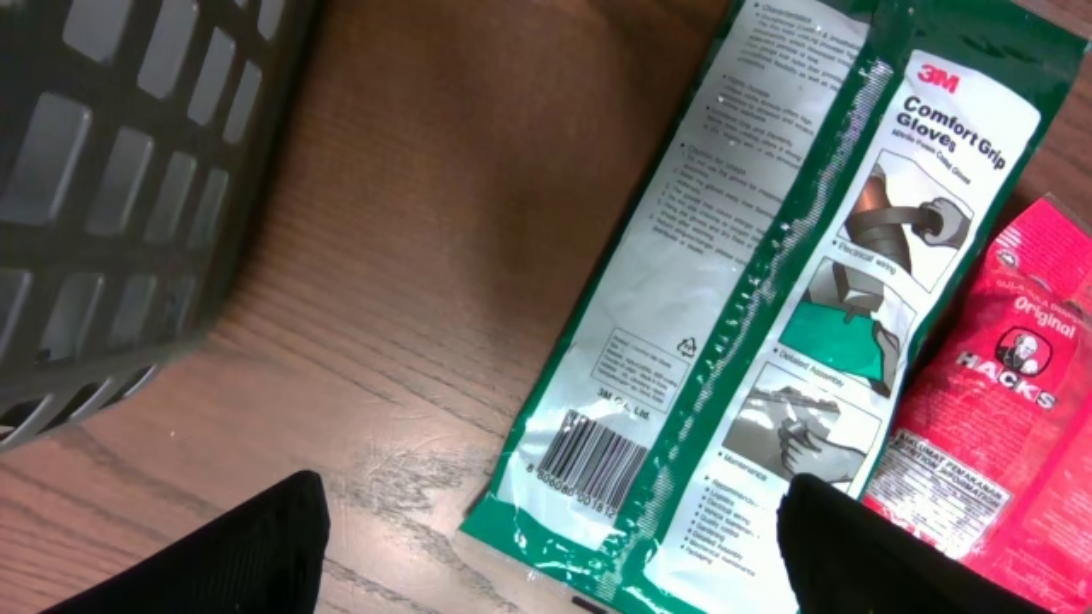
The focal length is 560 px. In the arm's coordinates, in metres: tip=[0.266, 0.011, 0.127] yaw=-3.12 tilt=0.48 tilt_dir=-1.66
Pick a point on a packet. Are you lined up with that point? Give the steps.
Packet: at (847, 150)
Spot straight below the gripper: (528, 398)
Gap right in the image ≈ 0.123 m
Gap up in the image ≈ 0.099 m
Image right, in the arm's axes = (cos(yaw), sin(yaw)) = (cos(-3.12), sin(-3.12)) = (-1.000, -0.022)
Image up, in the arm's axes = (-sin(yaw), cos(yaw)) = (0.022, -1.000)
Move = gap right × image right + gap up × image up = 0.123 × (-1.000, -0.022) + 0.099 × (0.022, -1.000) = (-0.121, -0.102) m
New position = tip + move = (0.266, 0.011) + (-0.121, -0.102) = (0.145, -0.091) m
Length of the move = √((-0.121)² + (-0.102)²) = 0.158 m
Lined up (within 0.02 m)? 0.158 ≥ 0.02, so no
